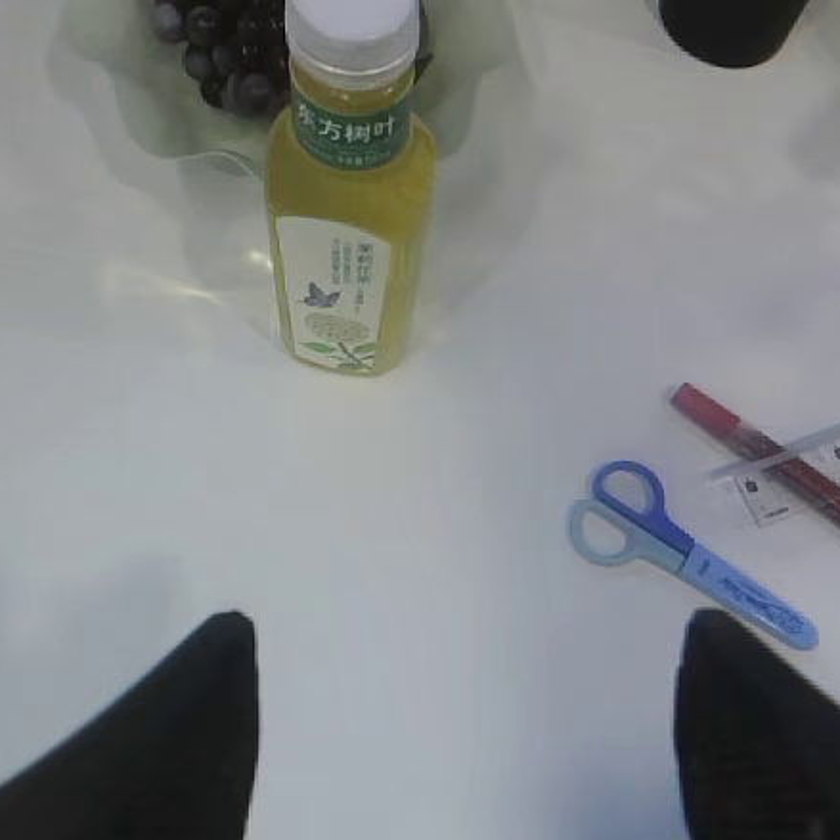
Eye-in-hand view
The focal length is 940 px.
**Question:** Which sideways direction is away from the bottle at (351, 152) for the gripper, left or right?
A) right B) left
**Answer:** A

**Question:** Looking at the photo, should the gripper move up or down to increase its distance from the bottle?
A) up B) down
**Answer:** B

